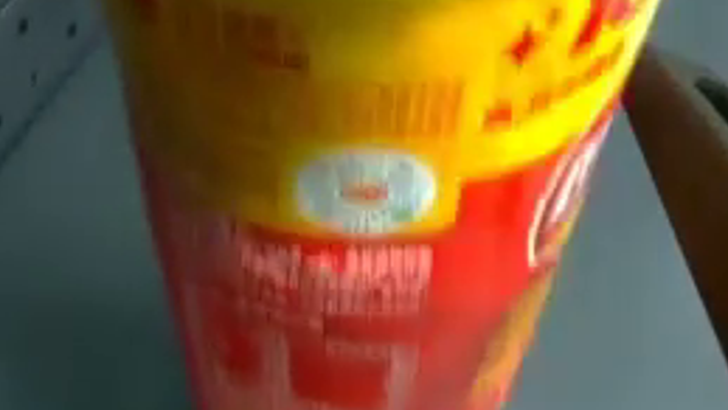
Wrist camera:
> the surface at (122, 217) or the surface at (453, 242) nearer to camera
the surface at (453, 242)
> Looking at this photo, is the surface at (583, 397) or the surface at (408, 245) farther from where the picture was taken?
the surface at (583, 397)
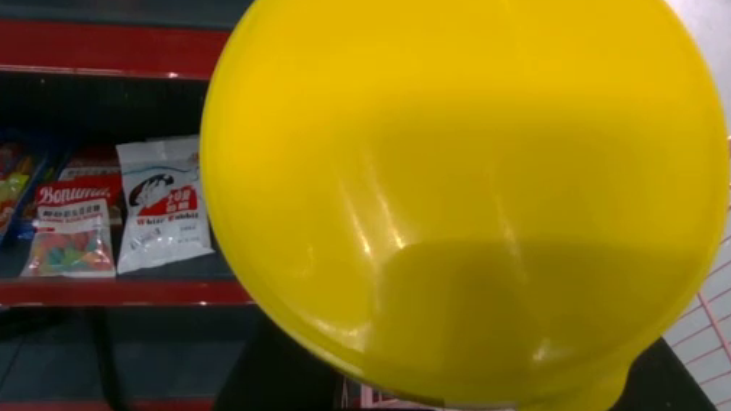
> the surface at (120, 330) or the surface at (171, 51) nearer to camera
the surface at (171, 51)
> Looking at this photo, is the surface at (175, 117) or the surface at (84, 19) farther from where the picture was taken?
the surface at (175, 117)
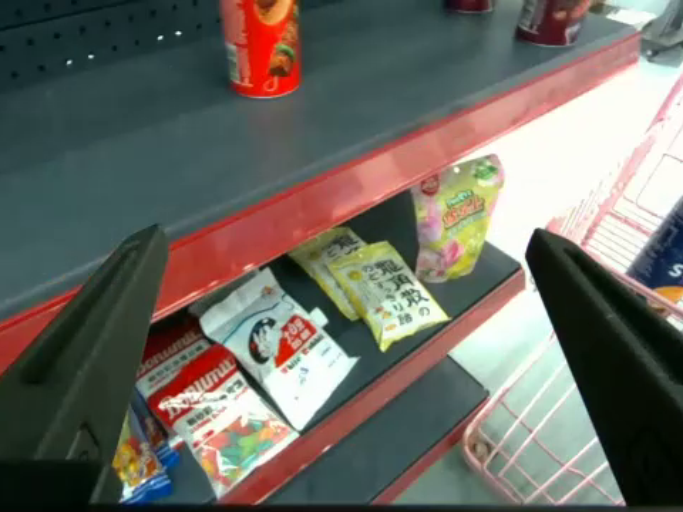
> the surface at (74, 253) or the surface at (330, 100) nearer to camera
the surface at (74, 253)
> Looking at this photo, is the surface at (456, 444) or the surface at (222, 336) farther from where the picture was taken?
the surface at (456, 444)
